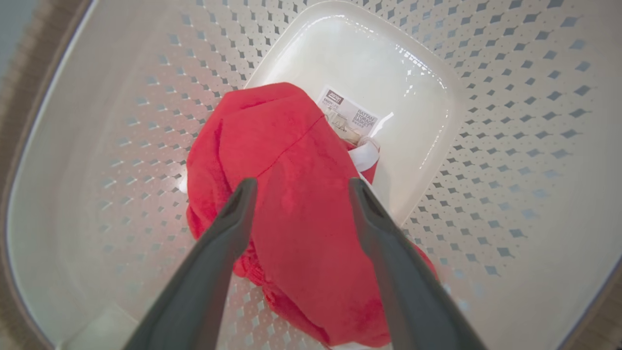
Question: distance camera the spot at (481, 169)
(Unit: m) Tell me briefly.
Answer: Approximately 0.160 meters.

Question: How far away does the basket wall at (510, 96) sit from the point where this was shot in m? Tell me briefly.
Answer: 0.159 meters, roughly.

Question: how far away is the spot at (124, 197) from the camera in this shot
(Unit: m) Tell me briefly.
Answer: The spot at (124, 197) sits about 0.148 meters away.

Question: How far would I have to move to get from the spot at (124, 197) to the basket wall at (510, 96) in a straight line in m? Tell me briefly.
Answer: It's about 0.266 meters.

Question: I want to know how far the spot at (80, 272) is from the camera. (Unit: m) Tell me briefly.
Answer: Maybe 0.111 meters.

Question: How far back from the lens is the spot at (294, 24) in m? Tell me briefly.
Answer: About 0.205 meters from the camera.

